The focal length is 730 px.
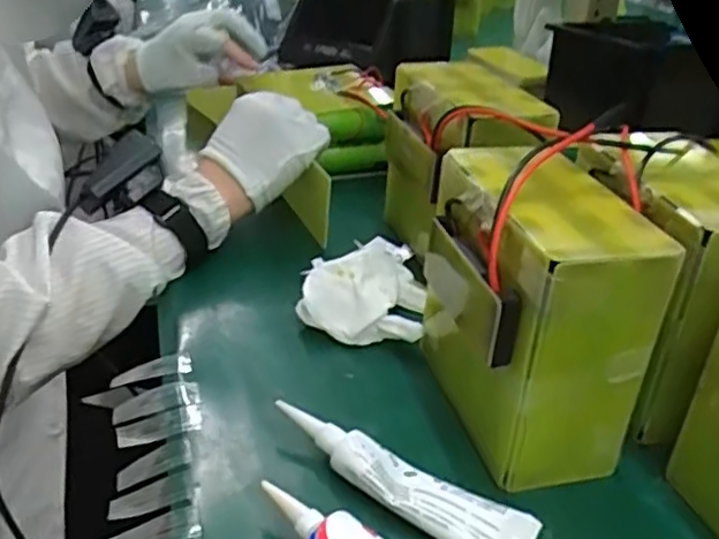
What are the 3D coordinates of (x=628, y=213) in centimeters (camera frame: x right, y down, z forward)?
(14.1, -2.9, 38.3)

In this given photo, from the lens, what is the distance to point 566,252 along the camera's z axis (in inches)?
13.33

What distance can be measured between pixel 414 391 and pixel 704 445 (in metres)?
0.173

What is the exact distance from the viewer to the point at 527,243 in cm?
35.8

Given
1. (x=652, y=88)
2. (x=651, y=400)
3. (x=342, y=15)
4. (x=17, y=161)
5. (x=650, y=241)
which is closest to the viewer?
(x=650, y=241)

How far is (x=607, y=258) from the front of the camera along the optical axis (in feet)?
1.117

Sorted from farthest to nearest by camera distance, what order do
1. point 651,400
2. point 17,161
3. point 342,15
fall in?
point 342,15 > point 17,161 > point 651,400

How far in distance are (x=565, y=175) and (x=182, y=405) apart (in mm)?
265

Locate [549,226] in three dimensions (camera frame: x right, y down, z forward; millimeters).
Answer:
(94, -21, 363)

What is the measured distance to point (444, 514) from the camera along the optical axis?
1.224 feet

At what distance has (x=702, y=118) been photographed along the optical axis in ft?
2.822

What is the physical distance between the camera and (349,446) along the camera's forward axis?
40.2cm

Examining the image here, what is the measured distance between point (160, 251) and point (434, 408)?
24.5 cm

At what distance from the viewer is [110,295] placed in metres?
0.535

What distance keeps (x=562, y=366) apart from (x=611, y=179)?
14.5 centimetres

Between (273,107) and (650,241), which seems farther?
(273,107)

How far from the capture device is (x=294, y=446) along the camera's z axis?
1.427 ft

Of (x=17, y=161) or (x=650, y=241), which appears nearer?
(x=650, y=241)

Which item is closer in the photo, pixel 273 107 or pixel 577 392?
pixel 577 392

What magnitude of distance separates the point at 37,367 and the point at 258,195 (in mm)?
227

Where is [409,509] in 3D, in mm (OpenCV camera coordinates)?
(26, 123, 376)

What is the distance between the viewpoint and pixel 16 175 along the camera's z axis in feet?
2.349

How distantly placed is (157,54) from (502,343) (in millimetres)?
610
